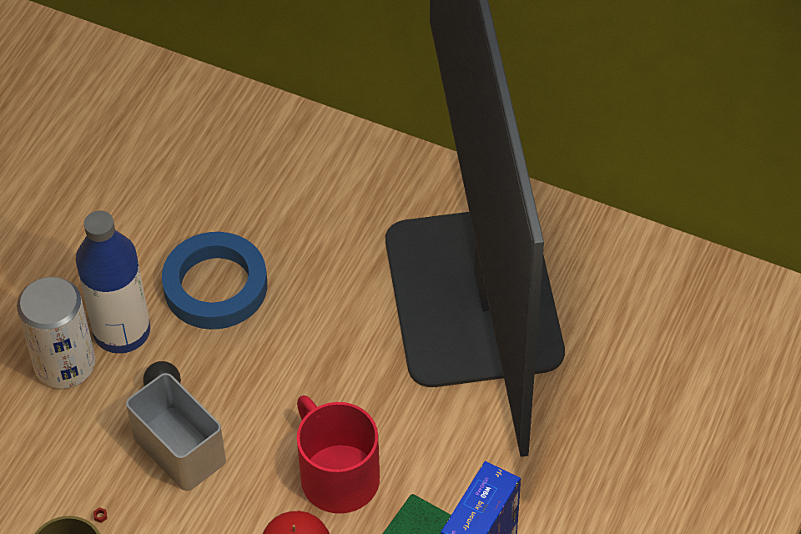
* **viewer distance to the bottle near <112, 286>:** 7.2 ft
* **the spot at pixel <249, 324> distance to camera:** 7.6 ft
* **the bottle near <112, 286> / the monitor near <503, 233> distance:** 1.5 ft
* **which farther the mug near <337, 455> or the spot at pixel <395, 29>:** the spot at pixel <395, 29>
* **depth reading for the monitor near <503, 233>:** 6.4 ft
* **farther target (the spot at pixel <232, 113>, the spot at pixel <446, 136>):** the spot at pixel <446, 136>
